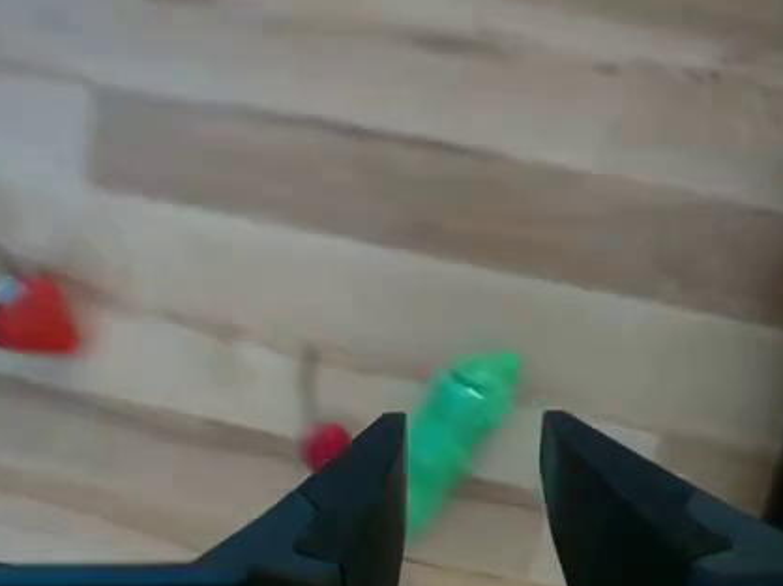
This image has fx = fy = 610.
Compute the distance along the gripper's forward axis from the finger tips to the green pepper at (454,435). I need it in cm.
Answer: 11.3 centimeters along the approach axis.
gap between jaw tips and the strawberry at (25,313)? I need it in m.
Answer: Roughly 0.212 meters.
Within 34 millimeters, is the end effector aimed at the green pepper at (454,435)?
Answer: Nope.
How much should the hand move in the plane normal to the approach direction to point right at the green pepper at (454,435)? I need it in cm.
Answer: Go 0.3 centimeters right and 6.3 centimeters down.
